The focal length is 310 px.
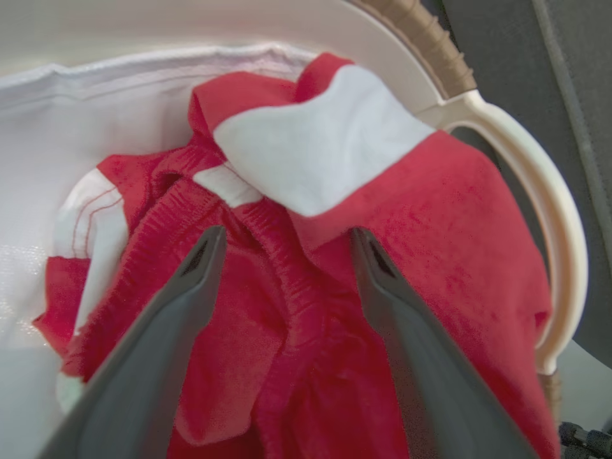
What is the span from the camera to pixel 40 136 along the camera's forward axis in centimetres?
9.7

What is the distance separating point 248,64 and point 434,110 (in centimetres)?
7.3

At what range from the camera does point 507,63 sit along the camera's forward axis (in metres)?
0.254

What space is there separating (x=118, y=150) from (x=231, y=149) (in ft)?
0.200

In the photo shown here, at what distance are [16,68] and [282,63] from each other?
0.278 feet

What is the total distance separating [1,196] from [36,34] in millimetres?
66

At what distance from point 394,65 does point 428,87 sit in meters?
0.015

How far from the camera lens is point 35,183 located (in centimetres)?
11.0

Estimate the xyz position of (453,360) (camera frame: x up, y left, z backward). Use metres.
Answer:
(-0.026, -0.029, -0.064)

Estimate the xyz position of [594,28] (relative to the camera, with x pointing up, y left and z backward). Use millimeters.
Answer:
(129, -186, -198)

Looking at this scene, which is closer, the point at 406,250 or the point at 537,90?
the point at 406,250

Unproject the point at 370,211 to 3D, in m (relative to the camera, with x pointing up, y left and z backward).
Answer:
(0.006, -0.021, -0.102)

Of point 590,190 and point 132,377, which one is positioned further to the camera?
point 590,190

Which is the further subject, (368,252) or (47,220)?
(47,220)

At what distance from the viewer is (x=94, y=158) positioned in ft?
0.393

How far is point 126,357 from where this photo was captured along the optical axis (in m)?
0.061

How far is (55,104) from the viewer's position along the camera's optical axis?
9.1cm

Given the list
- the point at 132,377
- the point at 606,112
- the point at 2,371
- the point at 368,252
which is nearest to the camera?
the point at 132,377

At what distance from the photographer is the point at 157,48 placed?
9.6 centimetres

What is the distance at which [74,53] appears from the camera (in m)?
0.083

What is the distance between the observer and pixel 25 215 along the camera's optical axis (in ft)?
0.380

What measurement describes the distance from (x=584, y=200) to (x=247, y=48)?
0.917 ft

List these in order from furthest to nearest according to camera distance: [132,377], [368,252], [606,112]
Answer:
[606,112] > [368,252] > [132,377]
